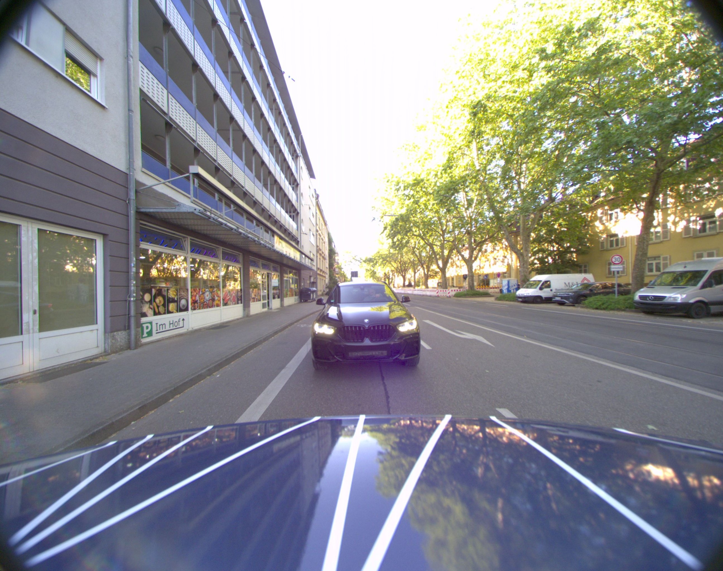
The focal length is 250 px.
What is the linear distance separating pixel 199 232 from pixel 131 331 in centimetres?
398

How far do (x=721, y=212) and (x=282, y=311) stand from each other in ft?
108

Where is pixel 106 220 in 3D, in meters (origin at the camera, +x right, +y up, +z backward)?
(-5.24, 1.38, -5.18)

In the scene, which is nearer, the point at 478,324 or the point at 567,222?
the point at 478,324

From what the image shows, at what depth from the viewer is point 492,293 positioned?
129 feet

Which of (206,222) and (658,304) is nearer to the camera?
(206,222)

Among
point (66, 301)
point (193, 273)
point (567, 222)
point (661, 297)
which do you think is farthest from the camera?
point (567, 222)

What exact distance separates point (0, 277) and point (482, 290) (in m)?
44.5

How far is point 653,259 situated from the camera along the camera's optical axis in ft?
78.3

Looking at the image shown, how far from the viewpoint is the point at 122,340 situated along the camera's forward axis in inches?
216

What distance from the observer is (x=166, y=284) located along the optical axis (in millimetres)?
15739

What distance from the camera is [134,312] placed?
5807 millimetres

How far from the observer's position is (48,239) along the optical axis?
14.0 ft

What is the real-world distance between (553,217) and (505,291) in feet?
36.3

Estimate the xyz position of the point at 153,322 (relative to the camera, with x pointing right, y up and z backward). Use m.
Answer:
(-5.38, -0.88, -6.52)

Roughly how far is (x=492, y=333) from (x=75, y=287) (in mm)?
10473

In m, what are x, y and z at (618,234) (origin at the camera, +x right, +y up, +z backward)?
(26.74, 5.58, -26.52)

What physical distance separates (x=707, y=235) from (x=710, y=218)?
2.64 m

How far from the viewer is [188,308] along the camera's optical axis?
26.0 feet

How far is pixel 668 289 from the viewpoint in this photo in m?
11.5

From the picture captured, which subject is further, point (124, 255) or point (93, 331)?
point (124, 255)

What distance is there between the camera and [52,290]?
14.3 feet

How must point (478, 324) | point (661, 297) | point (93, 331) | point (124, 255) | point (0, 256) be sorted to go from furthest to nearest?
point (661, 297)
point (478, 324)
point (124, 255)
point (93, 331)
point (0, 256)
